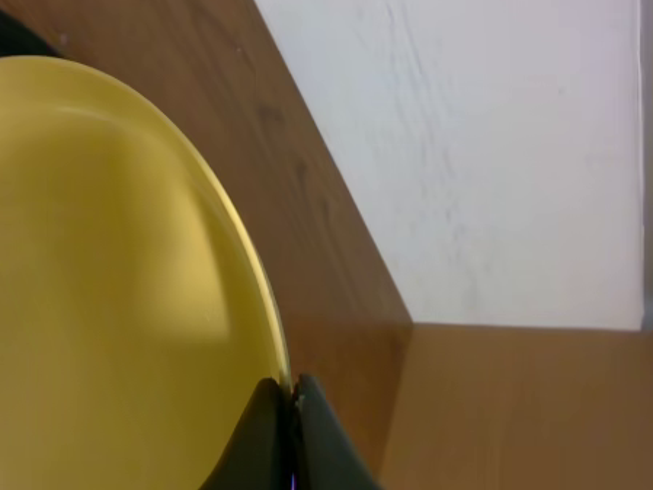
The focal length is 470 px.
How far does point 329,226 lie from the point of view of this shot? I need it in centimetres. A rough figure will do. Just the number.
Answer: 68
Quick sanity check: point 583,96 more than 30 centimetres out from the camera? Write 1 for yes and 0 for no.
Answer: 1
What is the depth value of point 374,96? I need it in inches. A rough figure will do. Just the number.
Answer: 24
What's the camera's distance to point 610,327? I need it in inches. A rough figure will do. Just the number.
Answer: 32
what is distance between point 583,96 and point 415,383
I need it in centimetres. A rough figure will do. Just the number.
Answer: 52
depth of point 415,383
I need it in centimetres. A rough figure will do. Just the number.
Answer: 85
